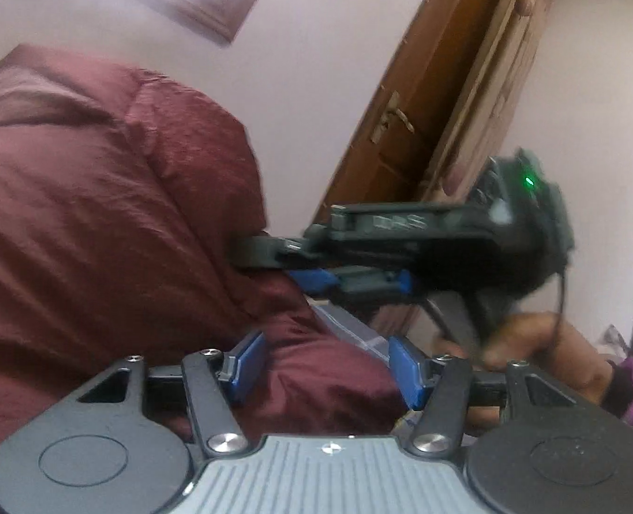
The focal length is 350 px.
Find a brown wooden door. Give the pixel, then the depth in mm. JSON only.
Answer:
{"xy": [428, 86], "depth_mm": 1125}

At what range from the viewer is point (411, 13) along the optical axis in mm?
862

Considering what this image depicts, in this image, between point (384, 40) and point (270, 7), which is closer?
point (270, 7)

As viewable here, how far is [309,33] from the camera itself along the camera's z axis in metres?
0.69

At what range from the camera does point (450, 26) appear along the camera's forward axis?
1.03 meters

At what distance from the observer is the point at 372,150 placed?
3.583 feet

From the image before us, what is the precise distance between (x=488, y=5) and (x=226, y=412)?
175.3cm

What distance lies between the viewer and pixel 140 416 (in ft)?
0.22

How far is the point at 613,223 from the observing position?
1099 mm

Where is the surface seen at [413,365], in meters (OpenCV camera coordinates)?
(0.030, 0.035, 0.105)

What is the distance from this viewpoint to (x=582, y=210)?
1.20 metres

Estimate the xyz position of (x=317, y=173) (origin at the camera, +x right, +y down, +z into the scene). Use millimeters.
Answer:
(3, -232, 954)

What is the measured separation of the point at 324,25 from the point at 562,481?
88.8 cm

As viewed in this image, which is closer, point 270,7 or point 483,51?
point 270,7

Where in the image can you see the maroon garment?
(100,226)

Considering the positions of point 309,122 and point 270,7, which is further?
point 309,122

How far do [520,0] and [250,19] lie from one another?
139.9 centimetres

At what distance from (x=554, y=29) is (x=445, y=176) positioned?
3.984 ft

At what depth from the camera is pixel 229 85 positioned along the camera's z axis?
0.64 meters
